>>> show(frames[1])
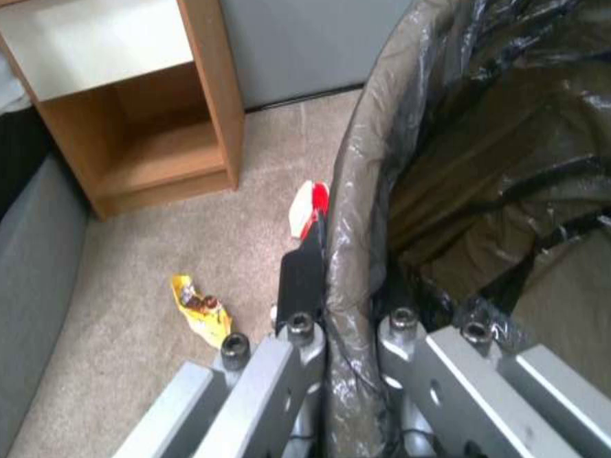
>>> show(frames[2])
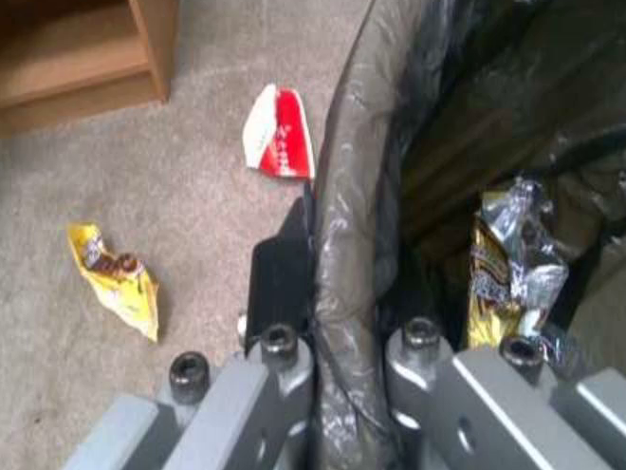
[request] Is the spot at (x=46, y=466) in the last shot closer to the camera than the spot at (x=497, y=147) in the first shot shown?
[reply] Nope.
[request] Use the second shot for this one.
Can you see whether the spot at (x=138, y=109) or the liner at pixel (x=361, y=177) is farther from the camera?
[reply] The spot at (x=138, y=109).
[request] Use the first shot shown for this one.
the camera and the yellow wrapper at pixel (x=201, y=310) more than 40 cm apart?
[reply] Yep.
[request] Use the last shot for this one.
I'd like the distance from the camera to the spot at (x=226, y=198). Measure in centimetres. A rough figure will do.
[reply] ~68 cm.
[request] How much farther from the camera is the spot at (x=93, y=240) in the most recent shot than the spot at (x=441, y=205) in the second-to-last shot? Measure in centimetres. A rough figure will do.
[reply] 43 cm.
